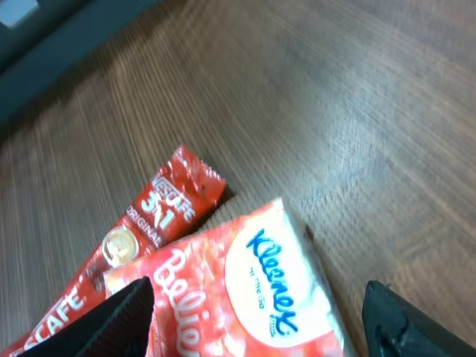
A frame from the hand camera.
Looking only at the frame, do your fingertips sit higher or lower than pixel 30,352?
The fingertips are higher in the frame.
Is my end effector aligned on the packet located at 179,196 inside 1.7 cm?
Nope
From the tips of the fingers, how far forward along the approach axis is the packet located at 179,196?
Along the tool axis, the packet located at 179,196 sits beyond the tool tip by 5.6 cm.
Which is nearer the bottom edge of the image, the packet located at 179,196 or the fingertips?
The fingertips are nearer the bottom of the image than the packet located at 179,196.
